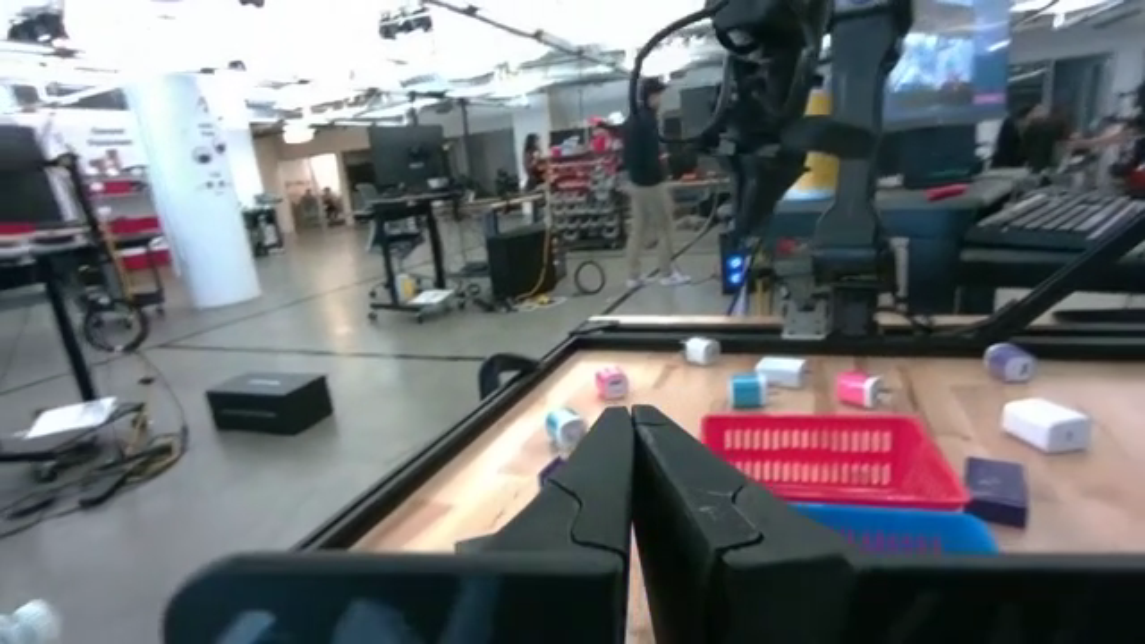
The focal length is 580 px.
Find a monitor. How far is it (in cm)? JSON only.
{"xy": [407, 151], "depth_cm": 381.5}
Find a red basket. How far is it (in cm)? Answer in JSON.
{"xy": [825, 458], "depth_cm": 43.7}
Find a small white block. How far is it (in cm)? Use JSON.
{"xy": [1043, 423], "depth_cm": 45.7}
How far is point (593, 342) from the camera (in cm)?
83.2
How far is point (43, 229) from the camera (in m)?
2.673
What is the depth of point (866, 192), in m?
0.648
